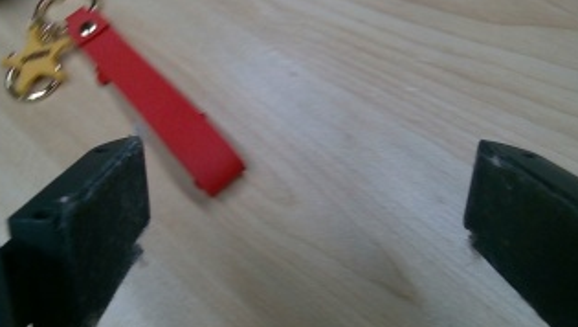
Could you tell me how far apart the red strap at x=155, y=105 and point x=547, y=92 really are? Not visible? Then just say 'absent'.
Somewhere around 14.8 centimetres.
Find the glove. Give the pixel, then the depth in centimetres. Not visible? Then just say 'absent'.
absent
